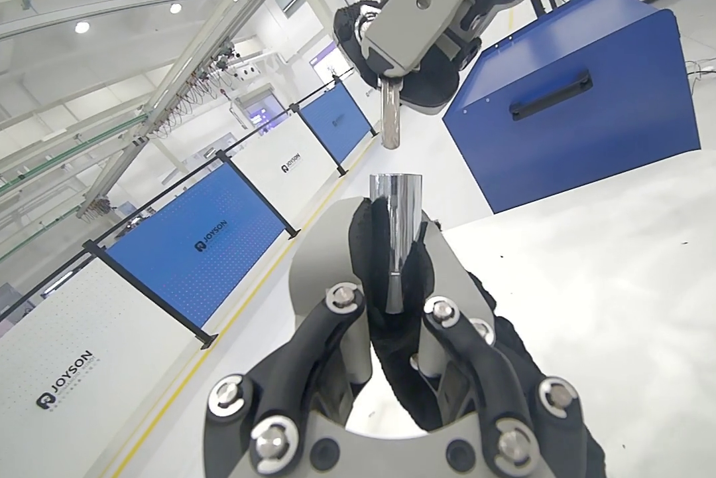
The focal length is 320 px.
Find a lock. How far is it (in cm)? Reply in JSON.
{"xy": [393, 214], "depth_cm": 11.7}
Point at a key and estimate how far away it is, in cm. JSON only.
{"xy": [390, 117], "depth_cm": 12.7}
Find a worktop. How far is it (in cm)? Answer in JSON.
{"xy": [655, 307], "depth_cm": 34.8}
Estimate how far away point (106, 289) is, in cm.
222.4
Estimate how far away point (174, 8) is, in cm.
434.5
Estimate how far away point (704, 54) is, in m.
1.815
